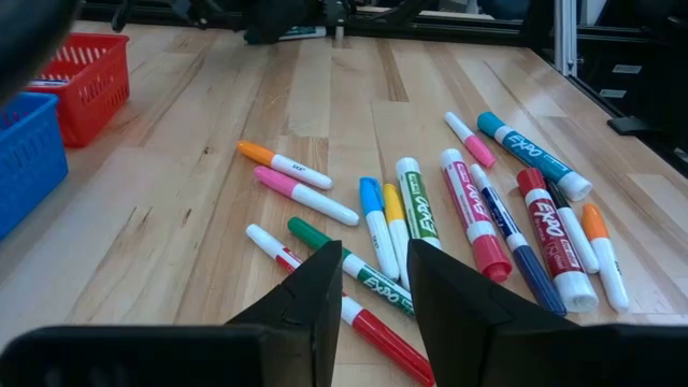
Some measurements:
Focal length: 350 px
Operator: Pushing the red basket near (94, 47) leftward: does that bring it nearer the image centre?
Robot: No
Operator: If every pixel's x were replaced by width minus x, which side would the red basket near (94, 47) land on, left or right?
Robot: Right
